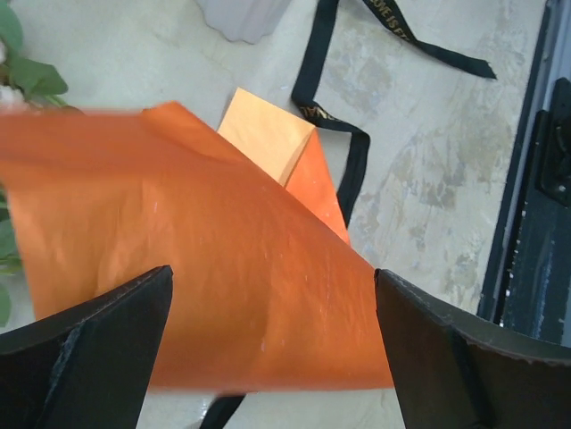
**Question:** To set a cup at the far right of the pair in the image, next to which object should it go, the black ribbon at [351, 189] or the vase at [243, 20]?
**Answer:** The black ribbon.

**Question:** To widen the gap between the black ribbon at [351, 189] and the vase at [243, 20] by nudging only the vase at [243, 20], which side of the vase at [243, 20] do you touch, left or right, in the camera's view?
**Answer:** Right.

